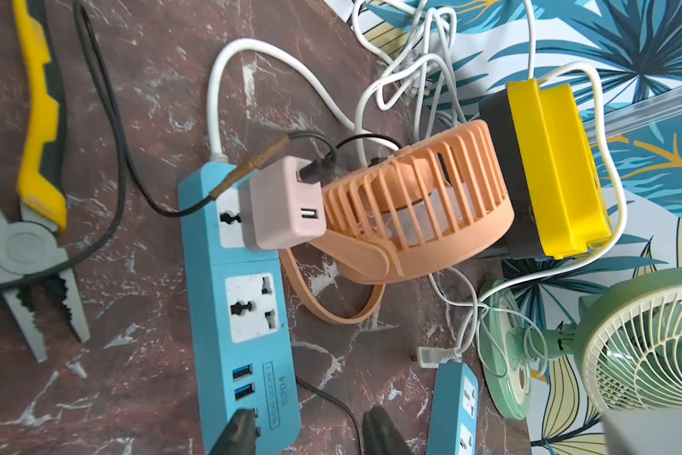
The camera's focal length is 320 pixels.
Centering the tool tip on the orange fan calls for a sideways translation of 6.9 cm to the right.
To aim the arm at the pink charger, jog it 1.3 cm to the left and 2.7 cm up.
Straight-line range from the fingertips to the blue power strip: 9.7 cm.
